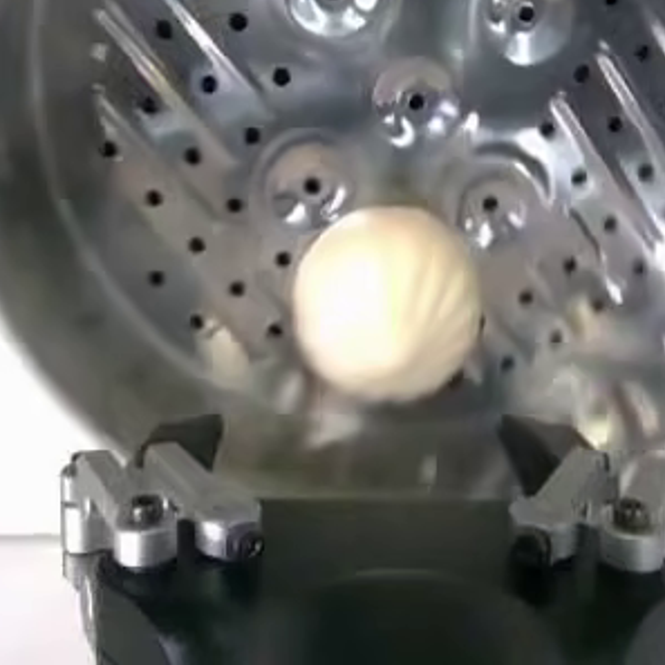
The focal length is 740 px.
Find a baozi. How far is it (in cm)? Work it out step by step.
Position in the image: (388, 303)
Opposite edges: (387, 207), (387, 399)
Size in the image = 399 − 207 = 192 px
Real size ≈ 7.1 cm
Distance = focal length × real size ÷ size in the image = 740 × 7.1 ÷ 192 = 27.4 cm
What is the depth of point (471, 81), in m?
0.276
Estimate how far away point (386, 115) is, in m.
0.279
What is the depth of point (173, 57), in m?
0.269
